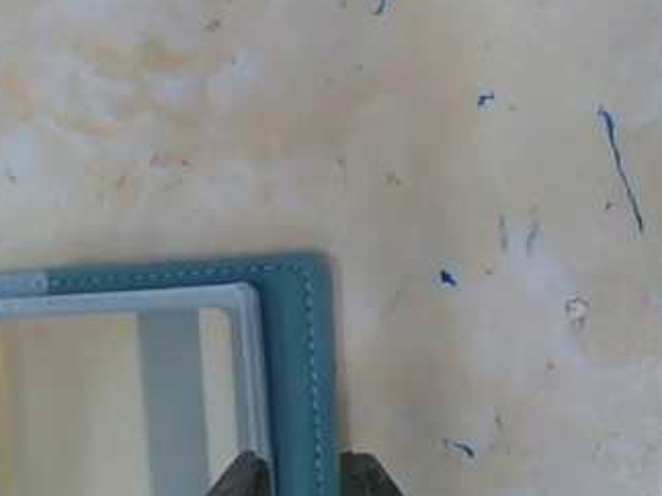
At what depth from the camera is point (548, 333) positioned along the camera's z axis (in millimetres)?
173

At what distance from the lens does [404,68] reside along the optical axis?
7.04 inches

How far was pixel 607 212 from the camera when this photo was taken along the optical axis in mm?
172

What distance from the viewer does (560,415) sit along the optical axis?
0.564ft

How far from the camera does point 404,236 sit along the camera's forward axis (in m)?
0.178

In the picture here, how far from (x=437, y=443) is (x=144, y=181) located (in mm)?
81

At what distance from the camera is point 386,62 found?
179 mm

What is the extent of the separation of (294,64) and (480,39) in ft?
0.121

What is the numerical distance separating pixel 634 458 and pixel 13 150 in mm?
143

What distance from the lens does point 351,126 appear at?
0.180m

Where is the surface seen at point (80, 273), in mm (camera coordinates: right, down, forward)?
(-53, 6, 187)

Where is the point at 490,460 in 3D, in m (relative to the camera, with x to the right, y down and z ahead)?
(0.032, 0.042, 0.174)

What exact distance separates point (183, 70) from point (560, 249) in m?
0.084

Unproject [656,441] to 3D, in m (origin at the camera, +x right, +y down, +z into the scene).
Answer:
(0.063, 0.038, 0.169)

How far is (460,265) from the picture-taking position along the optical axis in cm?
17.6

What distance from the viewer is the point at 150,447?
0.181 metres
